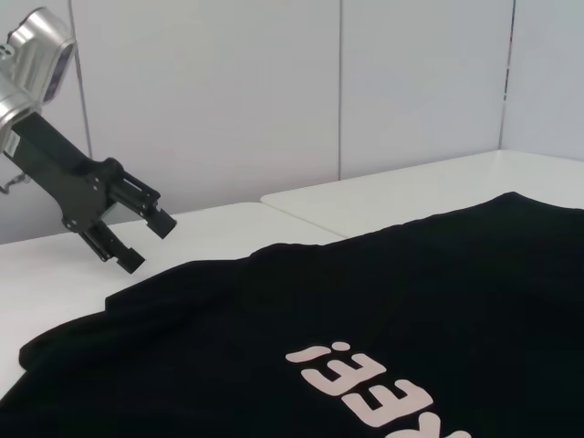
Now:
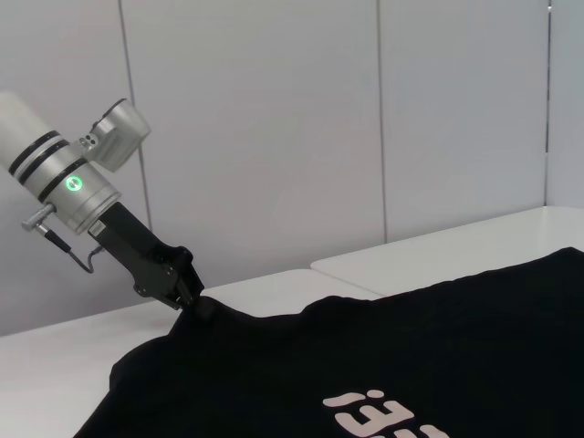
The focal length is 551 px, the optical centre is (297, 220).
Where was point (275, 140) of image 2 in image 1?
[228, 65]
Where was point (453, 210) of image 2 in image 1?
[409, 150]
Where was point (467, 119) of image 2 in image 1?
[430, 56]
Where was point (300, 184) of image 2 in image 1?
[254, 115]
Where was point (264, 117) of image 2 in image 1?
[217, 39]
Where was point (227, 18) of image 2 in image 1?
out of view
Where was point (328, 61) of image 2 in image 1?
out of view
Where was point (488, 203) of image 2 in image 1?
[444, 145]
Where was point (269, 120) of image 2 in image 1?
[223, 43]
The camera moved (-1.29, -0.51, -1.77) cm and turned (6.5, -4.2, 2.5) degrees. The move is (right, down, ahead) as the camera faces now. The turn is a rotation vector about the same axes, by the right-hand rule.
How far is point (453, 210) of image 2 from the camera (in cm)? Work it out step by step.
Same point in image 1: (409, 150)
Lens distortion: small
Without the rotation = (409, 150) rotated by (-6.5, 4.2, -2.5) degrees = (449, 206)
Shift in x = 449 - 453 = -4 px, too small to triangulate
Estimated depth ~ 103.9 cm
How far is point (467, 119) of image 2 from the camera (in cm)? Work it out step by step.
Same point in image 1: (430, 56)
Lens distortion: small
Without the rotation = (430, 56) rotated by (-6.5, 4.2, -2.5) degrees = (463, 113)
Shift in y = 113 - 119 = -6 px, too small to triangulate
Estimated depth ~ 101.9 cm
